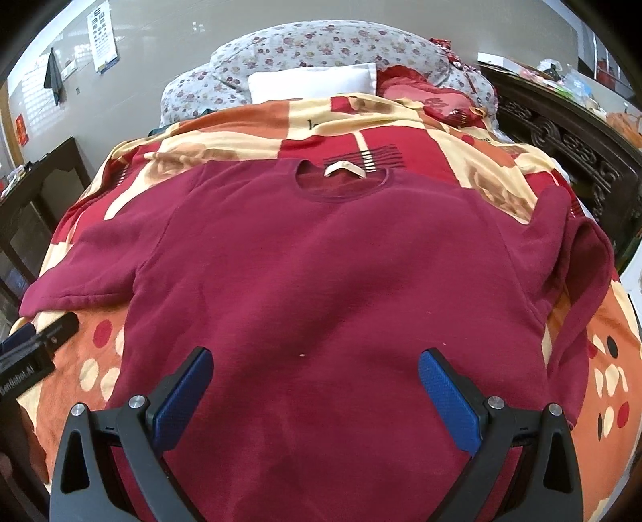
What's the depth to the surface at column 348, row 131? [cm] 37.3
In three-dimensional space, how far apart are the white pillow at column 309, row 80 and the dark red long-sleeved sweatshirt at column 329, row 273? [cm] 71.0
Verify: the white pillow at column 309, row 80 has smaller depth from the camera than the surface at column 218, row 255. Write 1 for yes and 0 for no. 0
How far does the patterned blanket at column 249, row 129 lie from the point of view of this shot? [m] 0.391
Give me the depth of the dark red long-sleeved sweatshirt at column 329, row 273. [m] 0.171
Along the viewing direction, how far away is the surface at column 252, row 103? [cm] 62.2
